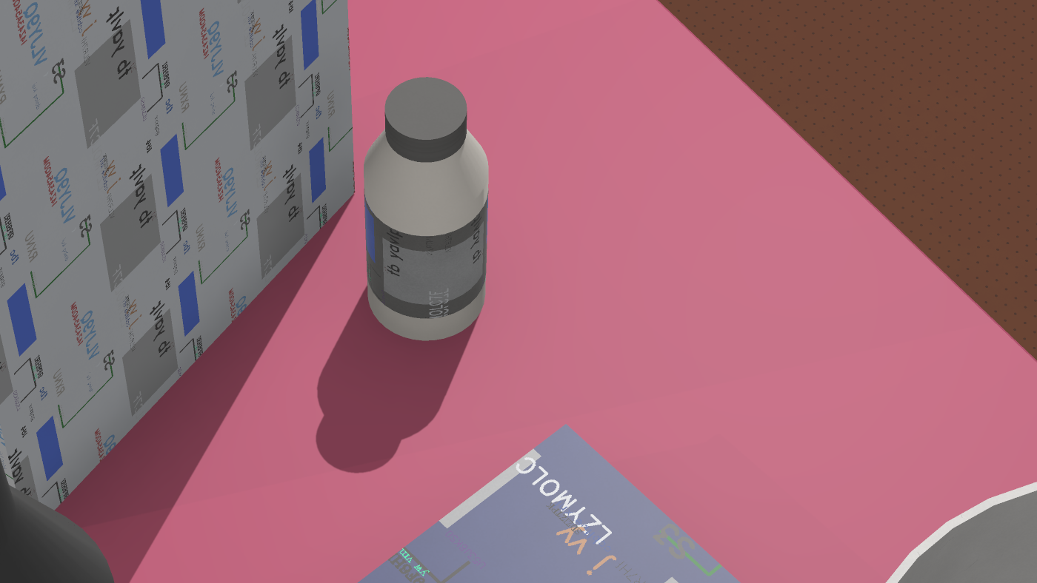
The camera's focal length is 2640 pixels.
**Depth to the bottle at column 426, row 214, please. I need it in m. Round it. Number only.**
0.97

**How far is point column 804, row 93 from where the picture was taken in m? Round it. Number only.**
2.16

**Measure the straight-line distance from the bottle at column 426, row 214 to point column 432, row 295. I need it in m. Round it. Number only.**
0.05

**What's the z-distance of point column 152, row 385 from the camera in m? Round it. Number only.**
1.01

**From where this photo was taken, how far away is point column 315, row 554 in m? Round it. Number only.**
0.98

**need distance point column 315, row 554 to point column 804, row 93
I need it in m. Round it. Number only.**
1.24

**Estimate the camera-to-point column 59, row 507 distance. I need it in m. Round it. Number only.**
0.99

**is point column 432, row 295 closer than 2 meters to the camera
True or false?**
True.

